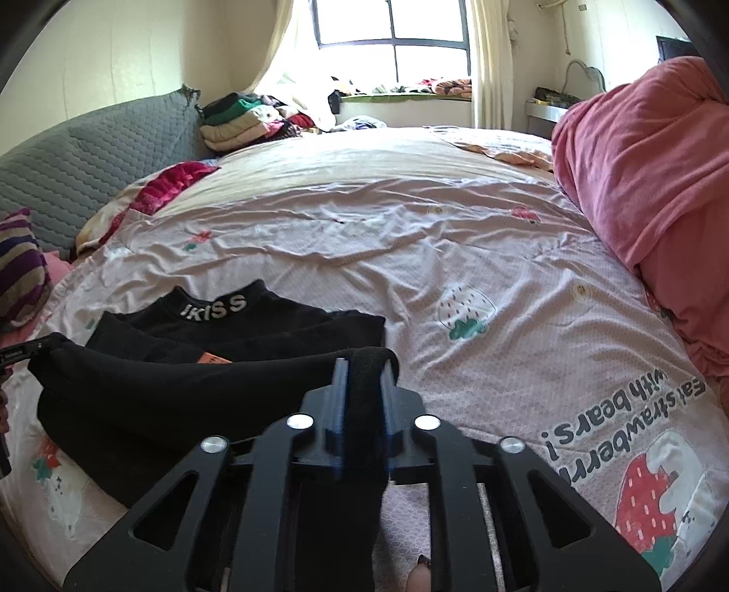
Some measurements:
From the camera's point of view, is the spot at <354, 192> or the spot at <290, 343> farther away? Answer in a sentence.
Comparing how far the spot at <290, 343> and the spot at <354, 192> are from the camera, the farther is the spot at <354, 192>.
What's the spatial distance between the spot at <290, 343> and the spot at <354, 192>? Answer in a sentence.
In the real scene, the spot at <290, 343> and the spot at <354, 192> are separated by 358 mm, point to point.
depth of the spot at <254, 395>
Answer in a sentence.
Relative to the camera, the spot at <254, 395> sits at a depth of 145 mm.
